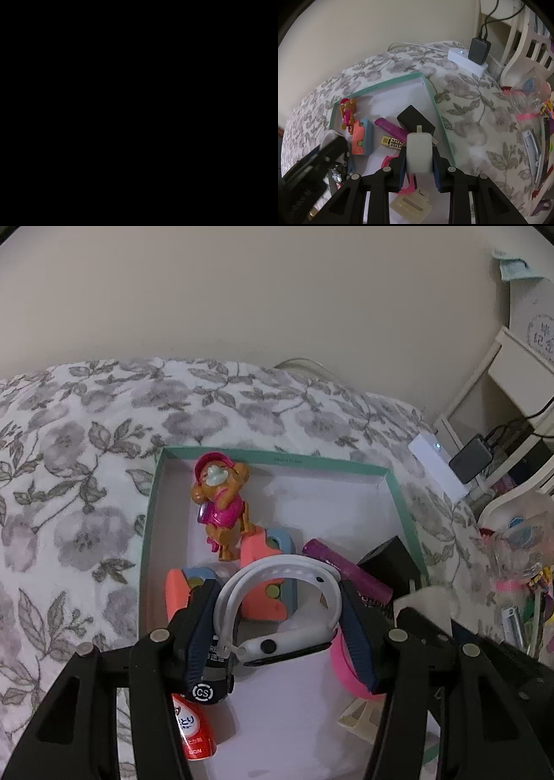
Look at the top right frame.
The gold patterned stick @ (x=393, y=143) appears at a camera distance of 6.4 in.
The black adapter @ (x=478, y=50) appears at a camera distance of 7.0 in.
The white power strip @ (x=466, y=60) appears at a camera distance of 8.9 in.
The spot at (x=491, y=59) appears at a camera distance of 10.5 in.
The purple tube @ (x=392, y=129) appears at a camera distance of 7.0 in.
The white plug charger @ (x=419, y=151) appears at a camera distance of 4.1 in.
